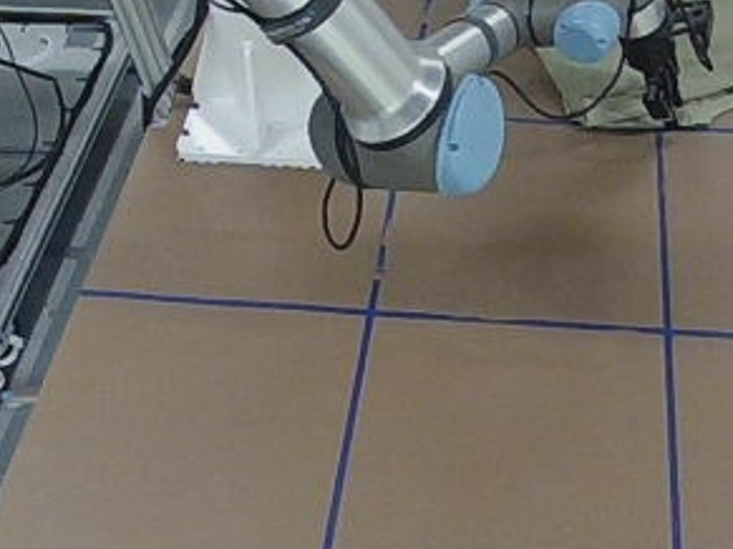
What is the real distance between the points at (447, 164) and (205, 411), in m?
0.497
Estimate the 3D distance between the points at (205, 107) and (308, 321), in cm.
45.2
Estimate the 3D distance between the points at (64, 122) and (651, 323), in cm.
191.8
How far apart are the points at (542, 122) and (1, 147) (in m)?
1.732
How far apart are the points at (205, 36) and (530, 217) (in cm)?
55.0
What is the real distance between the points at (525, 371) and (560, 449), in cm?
12.0
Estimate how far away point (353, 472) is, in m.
1.119
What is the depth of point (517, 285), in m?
1.285
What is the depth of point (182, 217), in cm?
135.5
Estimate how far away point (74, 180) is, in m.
2.447
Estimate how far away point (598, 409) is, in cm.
117.0
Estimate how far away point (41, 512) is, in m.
1.087
